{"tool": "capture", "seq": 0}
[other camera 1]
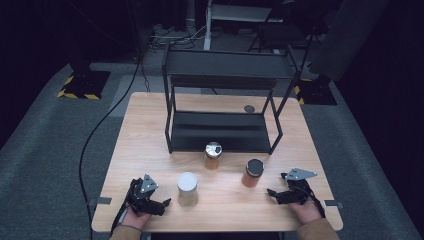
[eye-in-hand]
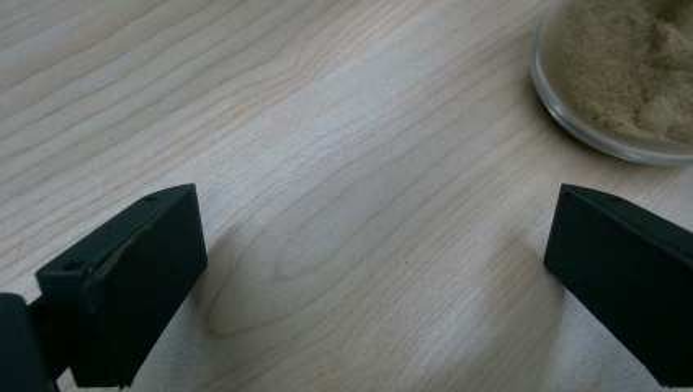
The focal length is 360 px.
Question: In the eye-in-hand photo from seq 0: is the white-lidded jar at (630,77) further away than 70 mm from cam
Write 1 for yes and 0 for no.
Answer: 1

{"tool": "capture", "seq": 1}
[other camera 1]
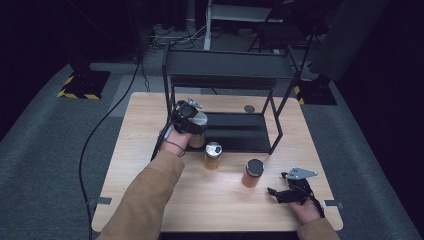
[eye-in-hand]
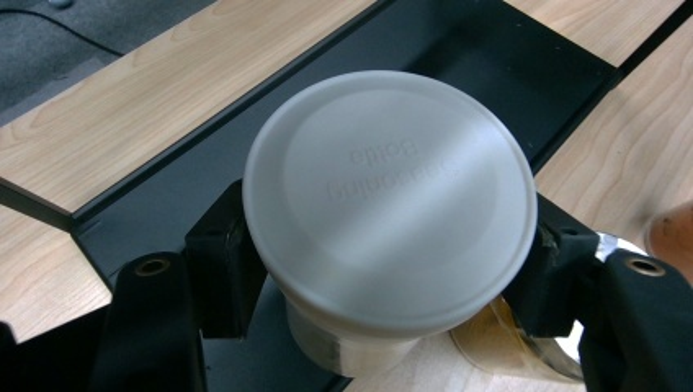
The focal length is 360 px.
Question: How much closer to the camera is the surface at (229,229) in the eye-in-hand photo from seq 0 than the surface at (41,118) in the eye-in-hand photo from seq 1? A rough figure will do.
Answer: 202 mm

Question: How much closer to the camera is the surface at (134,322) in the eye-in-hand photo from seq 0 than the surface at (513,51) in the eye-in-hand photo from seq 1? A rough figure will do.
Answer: 276 mm

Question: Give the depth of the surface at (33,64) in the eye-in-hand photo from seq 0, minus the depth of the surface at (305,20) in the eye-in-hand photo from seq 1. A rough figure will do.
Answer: -231 mm

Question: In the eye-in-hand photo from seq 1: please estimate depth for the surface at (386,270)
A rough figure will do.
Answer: 70 mm

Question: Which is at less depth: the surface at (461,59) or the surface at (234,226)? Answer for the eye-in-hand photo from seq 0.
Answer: the surface at (234,226)

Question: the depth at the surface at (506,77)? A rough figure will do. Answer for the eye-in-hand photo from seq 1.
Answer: 324 mm

